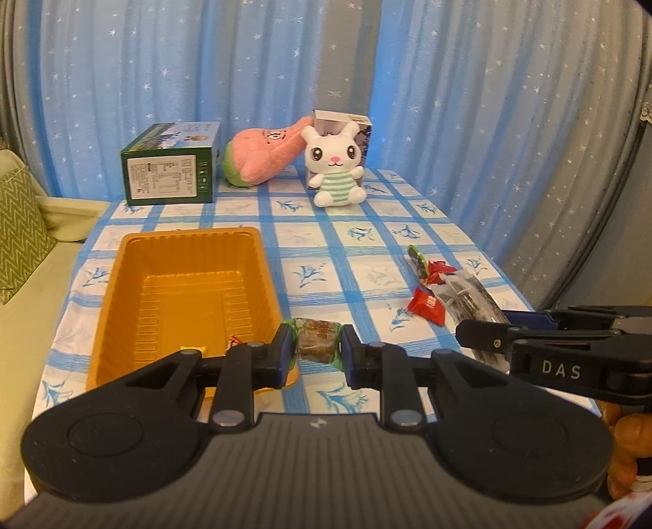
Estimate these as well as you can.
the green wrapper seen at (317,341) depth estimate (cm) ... 13
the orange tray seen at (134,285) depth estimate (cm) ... 38
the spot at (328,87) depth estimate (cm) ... 76
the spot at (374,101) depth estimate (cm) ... 85
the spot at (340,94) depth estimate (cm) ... 77
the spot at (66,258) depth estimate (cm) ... 87
